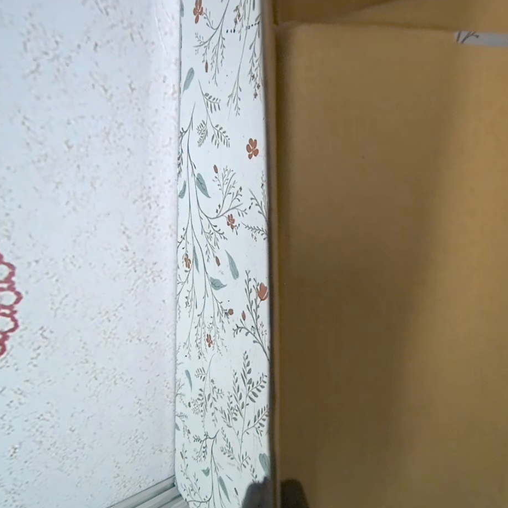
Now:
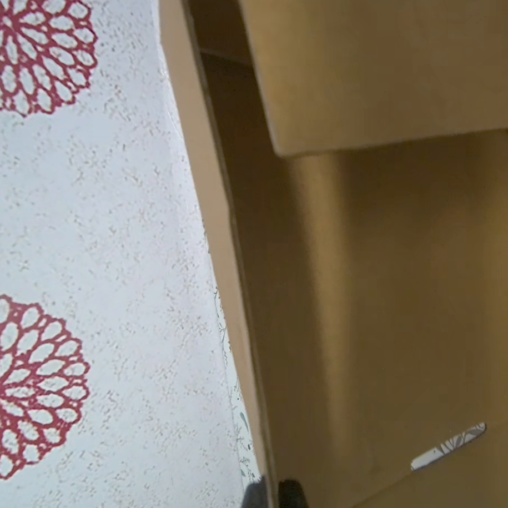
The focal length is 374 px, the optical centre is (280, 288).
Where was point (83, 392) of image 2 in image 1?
[11, 324]
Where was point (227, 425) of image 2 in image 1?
[167, 377]
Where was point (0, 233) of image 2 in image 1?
out of view
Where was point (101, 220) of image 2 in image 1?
[56, 129]
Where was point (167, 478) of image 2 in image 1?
[95, 423]
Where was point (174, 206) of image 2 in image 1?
[146, 132]
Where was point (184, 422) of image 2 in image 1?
[121, 369]
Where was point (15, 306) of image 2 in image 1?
out of view
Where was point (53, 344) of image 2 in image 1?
out of view
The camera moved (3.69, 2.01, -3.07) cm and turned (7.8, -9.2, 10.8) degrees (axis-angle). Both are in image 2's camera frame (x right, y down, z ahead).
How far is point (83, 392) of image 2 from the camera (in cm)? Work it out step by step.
Match in image 1: (11, 324)
Lens distortion: small, but non-square pixels can throw off triangulation
Estimated depth ≈ 46.4 cm
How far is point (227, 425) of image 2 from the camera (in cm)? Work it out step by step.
Match in image 1: (167, 377)
Lens distortion: small, but non-square pixels can throw off triangulation
Estimated depth ≈ 58.1 cm
